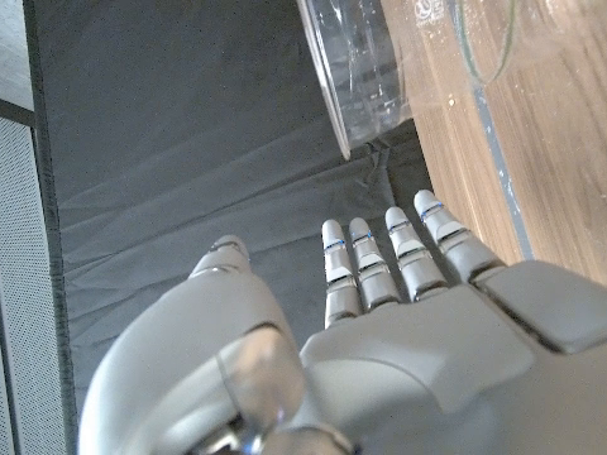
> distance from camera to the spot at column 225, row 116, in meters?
0.633
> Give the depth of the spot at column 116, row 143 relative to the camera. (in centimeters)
71.5
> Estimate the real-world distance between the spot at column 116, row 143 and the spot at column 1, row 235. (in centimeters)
96.5
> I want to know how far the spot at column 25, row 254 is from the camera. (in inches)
51.6
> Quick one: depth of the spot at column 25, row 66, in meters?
1.283
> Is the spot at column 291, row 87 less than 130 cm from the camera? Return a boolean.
true
